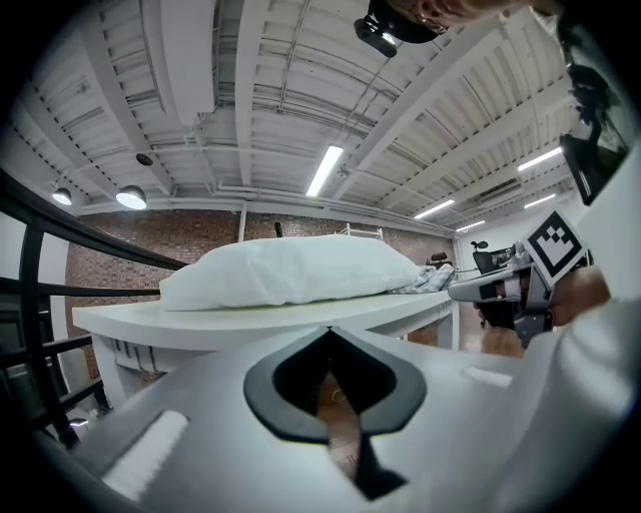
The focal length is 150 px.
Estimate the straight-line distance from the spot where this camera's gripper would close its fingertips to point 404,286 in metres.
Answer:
0.308

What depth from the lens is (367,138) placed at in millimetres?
2032

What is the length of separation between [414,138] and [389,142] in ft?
2.253

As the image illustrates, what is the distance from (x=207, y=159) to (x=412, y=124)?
3.485 metres

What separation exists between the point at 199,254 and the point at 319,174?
277.8 centimetres

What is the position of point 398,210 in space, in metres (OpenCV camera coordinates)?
(2.318, -1.308, 4.441)

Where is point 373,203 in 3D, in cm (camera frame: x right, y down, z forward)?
(139.8, -140.2, 417.3)

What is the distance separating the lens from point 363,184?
333.1 cm

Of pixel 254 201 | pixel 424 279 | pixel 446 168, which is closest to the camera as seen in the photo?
pixel 424 279

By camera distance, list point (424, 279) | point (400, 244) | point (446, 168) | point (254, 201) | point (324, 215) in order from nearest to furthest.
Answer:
point (424, 279)
point (446, 168)
point (254, 201)
point (324, 215)
point (400, 244)

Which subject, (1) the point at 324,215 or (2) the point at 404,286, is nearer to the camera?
(2) the point at 404,286

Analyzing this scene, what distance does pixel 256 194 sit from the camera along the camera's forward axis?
2.841 metres

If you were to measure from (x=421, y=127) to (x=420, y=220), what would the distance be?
310.1 cm

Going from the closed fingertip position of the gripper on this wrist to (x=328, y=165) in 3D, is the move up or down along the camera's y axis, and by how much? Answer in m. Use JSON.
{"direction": "up", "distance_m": 1.270}

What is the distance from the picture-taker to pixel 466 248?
416.2 centimetres

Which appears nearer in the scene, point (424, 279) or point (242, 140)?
point (424, 279)

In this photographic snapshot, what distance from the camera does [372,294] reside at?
0.343 m

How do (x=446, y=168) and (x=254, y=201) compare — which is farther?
(x=254, y=201)

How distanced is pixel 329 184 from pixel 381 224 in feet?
6.559

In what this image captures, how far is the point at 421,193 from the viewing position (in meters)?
3.575

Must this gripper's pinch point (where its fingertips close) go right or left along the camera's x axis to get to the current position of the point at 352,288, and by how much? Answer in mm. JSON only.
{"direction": "right", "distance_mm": 51}

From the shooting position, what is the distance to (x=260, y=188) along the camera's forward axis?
273.7 cm

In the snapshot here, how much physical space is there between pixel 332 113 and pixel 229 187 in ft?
7.366

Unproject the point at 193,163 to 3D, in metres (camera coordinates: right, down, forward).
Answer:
(-2.499, -1.691, 2.109)

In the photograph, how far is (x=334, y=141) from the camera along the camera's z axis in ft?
7.098

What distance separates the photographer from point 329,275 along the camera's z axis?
306mm

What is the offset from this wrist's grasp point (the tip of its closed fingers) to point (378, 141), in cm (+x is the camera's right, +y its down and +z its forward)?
(75.2, -163.3, 171.1)
